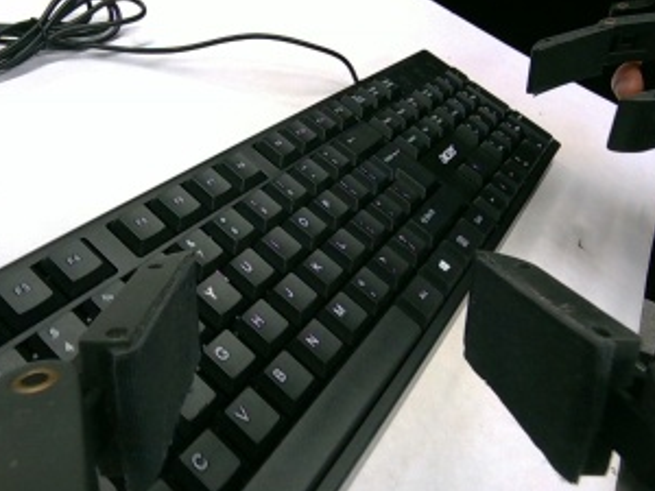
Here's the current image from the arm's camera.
Estimate the distance between the camera and the point at (x=317, y=60). Answer: around 13.7 inches
Work out which of the point at (x=33, y=27) and the point at (x=182, y=363) is closer to the camera. Answer: the point at (x=182, y=363)
What is the distance between the point at (x=33, y=27) and the point at (x=182, y=363), measured point to point? Answer: around 9.4 inches
Out of the point at (x=291, y=293) and the point at (x=444, y=142), which one is the farther away? Answer: the point at (x=444, y=142)
